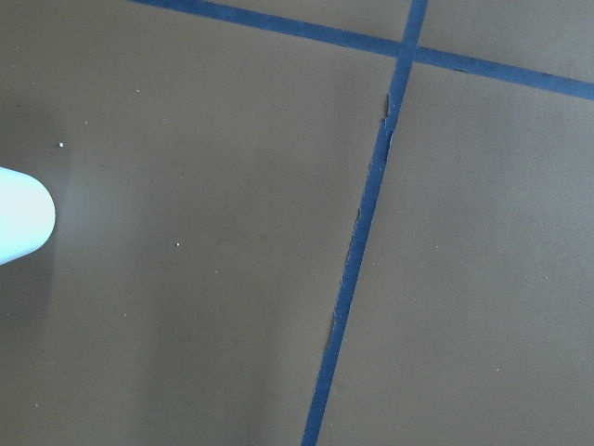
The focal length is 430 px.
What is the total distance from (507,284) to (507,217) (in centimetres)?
4.4

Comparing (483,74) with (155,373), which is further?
(155,373)

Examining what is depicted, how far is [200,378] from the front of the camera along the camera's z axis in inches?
11.87

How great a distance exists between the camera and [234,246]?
294 millimetres

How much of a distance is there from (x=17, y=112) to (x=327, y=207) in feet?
0.741

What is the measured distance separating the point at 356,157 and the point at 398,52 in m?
0.072

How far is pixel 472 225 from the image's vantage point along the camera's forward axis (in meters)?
0.282

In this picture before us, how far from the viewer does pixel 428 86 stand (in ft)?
0.913

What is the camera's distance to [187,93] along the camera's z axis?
28.9cm

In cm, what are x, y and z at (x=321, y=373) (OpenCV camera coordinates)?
(1.6, 10.4, 29.5)

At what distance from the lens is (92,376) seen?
0.307m

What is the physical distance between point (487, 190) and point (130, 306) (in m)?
0.255

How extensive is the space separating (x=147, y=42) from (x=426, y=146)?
199 millimetres

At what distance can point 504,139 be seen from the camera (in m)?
0.277

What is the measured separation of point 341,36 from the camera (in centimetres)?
28.0

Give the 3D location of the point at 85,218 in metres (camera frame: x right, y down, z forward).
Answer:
(-0.148, -0.002, 0.300)

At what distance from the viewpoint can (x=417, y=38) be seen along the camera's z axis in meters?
0.277

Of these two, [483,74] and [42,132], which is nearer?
[483,74]

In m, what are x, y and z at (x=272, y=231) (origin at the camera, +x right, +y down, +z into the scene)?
(-0.018, 0.007, 0.292)

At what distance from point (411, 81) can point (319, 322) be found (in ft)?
0.562
